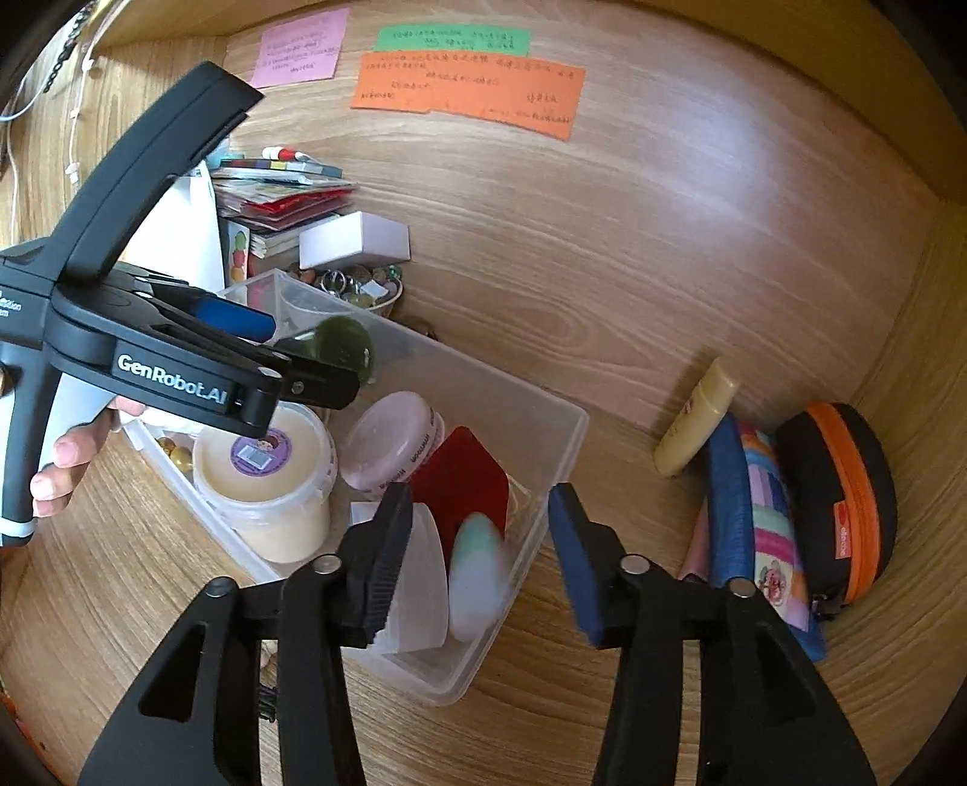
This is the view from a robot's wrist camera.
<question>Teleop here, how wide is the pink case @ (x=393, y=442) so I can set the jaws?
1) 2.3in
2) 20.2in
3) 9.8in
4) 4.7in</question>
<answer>1</answer>
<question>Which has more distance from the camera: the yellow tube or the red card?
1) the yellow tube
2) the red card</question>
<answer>1</answer>
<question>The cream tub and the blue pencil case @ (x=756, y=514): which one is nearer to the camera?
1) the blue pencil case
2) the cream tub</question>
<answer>2</answer>
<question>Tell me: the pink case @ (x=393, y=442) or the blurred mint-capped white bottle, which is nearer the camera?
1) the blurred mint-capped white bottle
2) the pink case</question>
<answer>1</answer>
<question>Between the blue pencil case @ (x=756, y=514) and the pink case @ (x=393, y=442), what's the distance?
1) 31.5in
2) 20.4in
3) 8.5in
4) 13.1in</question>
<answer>3</answer>
